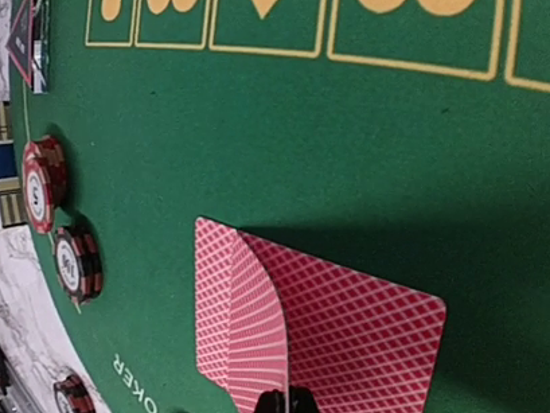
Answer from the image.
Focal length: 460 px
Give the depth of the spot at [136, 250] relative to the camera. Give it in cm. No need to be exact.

19 centimetres

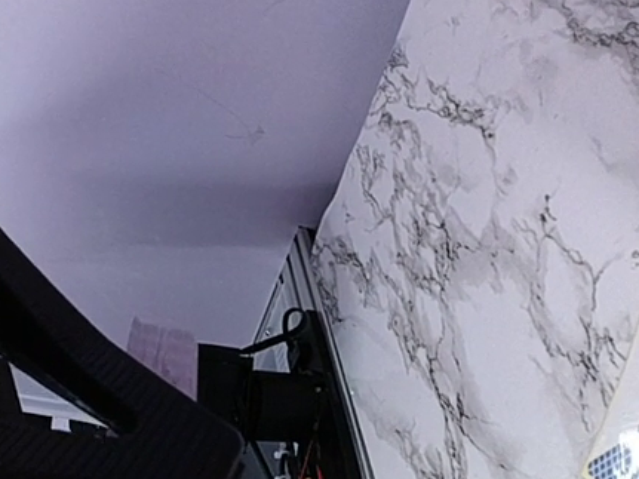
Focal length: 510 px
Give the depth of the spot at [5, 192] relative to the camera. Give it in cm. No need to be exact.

47 centimetres

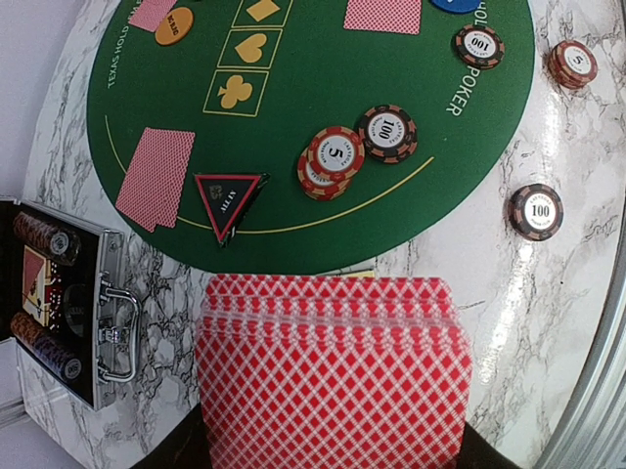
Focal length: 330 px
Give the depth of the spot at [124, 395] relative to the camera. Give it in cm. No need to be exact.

30 centimetres

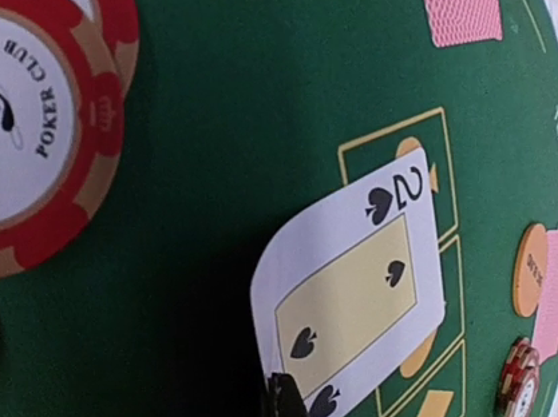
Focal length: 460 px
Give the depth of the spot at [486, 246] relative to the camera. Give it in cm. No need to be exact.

17 centimetres

